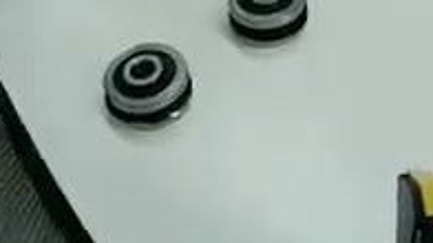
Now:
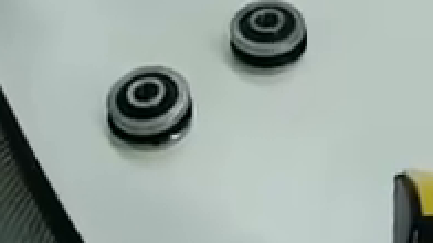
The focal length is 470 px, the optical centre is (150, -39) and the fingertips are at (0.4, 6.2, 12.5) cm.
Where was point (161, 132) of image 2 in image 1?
[159, 110]
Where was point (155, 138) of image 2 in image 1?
[153, 116]
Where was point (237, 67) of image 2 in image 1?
[236, 41]
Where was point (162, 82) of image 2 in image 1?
[159, 59]
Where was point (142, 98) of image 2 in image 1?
[139, 76]
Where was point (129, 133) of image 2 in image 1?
[126, 112]
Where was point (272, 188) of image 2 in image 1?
[275, 166]
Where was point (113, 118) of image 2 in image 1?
[110, 97]
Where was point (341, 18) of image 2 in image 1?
out of view
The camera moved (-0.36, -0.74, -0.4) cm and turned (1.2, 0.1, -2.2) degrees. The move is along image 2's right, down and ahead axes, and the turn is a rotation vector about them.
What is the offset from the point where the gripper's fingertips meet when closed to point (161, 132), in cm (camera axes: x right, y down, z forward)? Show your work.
Match in image 1: (159, 110)
Lens distortion: too large to triangulate
Estimated depth ~ 21.2 cm
Right of the camera ~ 0.5 cm
Down from the camera ~ 8.1 cm
Offset = (right, down, depth) - fingertips = (0.5, 8.1, 21.2) - (0.4, 6.2, 12.5) = (0.1, 1.9, 8.7) cm
Between the fingers? no
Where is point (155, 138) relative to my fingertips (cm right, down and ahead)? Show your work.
Match in image 1: (153, 116)
Lens distortion: too large to triangulate
Estimated depth ~ 21.3 cm
Right of the camera ~ 0.3 cm
Down from the camera ~ 8.4 cm
Offset = (right, down, depth) - fingertips = (0.3, 8.4, 21.3) - (0.4, 6.2, 12.5) = (-0.1, 2.2, 8.8) cm
Between the fingers? no
